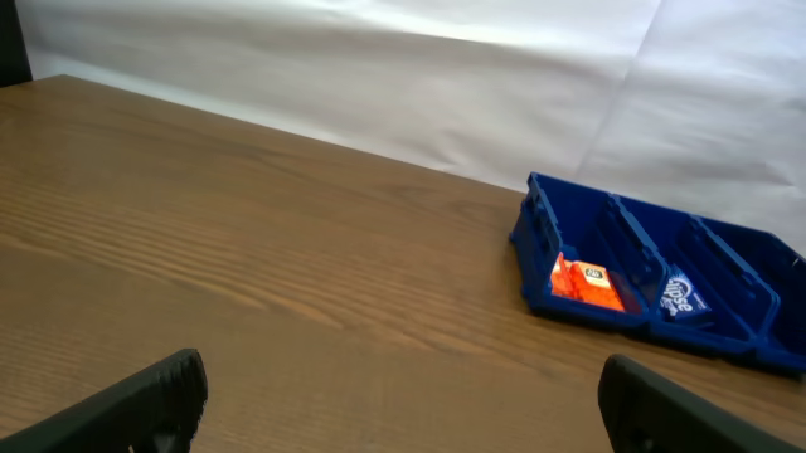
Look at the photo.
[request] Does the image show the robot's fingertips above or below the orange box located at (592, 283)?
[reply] below
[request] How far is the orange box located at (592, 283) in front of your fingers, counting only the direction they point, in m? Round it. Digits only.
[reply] 0.26
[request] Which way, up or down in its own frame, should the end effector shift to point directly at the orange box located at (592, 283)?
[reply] down
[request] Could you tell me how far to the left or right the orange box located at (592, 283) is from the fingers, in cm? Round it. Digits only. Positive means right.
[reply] 17
